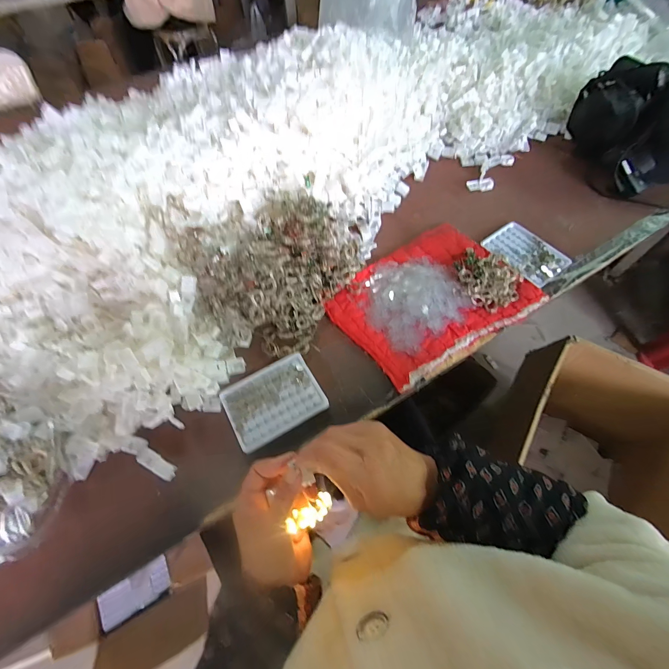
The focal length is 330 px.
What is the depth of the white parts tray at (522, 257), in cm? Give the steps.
Edges: (494, 232), (557, 276)
True span: about 14.0 cm
Span in pixels = sqrt((557 - 494)^2 + (276 - 232)^2) = 77 px
Depth = focal length * true span / span in pixels = 330 * 14.0 / 77 = 60.0 cm
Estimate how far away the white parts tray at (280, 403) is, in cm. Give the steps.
Edges: (230, 425), (314, 377)
True span: about 13.8 cm
Span in pixels = sqrt((314 - 230)^2 + (425 - 377)^2) = 97 px
Depth = focal length * true span / span in pixels = 330 * 13.8 / 97 = 46.9 cm
